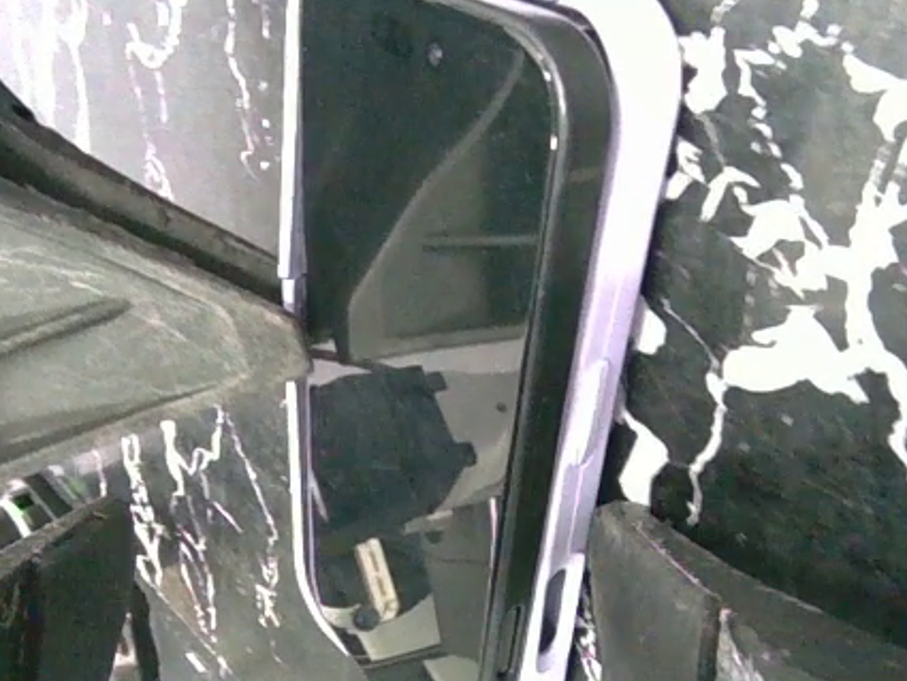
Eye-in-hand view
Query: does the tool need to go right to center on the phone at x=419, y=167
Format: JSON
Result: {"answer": true}
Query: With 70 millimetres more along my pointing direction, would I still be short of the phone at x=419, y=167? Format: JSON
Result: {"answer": false}
